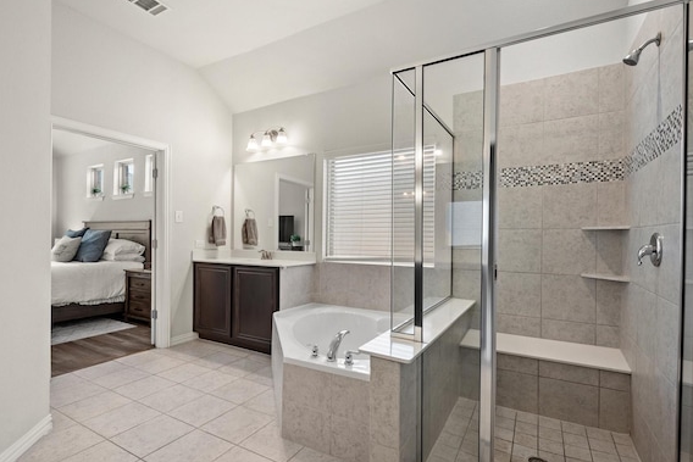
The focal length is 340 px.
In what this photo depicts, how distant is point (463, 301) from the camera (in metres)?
1.73

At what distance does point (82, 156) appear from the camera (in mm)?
5906

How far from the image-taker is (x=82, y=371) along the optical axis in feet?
9.01

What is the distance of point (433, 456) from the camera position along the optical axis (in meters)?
1.66

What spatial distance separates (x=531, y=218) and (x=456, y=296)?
1209mm

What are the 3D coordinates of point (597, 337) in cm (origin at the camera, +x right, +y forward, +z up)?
(173, 233, -73)

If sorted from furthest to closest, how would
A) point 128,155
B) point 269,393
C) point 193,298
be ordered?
point 128,155 > point 193,298 > point 269,393

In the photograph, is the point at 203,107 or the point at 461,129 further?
the point at 203,107

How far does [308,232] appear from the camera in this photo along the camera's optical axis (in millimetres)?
3434

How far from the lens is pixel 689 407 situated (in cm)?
118

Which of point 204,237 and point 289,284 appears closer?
point 289,284

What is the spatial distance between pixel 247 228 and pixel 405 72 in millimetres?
2707

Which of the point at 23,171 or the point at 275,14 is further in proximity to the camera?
the point at 275,14

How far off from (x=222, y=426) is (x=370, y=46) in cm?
299

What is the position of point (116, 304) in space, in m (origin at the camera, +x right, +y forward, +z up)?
(-3.00, 4.40, -0.96)

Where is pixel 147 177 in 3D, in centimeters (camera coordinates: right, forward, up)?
(-292, 498, 78)

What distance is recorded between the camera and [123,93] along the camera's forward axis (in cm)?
305

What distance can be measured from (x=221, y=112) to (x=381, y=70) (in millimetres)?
1987

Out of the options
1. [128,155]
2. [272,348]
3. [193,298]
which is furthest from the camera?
[128,155]

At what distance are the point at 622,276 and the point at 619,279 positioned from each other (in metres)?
0.15

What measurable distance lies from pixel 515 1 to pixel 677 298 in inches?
79.5

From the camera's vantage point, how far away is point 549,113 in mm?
2503

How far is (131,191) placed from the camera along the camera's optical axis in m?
5.13
